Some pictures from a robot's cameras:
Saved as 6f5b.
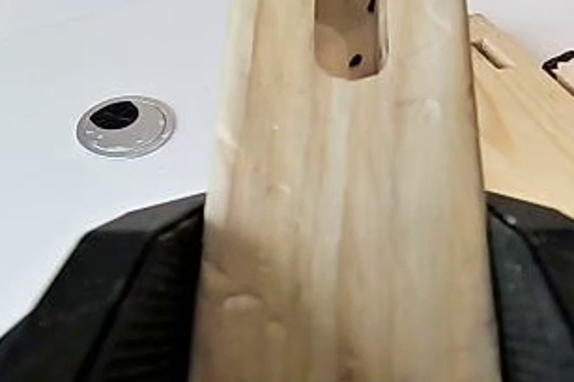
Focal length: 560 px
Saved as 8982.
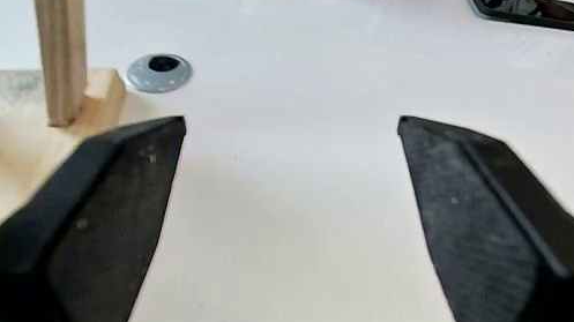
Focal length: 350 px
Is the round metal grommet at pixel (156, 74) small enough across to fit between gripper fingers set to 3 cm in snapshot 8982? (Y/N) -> N
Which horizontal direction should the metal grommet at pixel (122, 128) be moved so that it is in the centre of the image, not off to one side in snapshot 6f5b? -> right
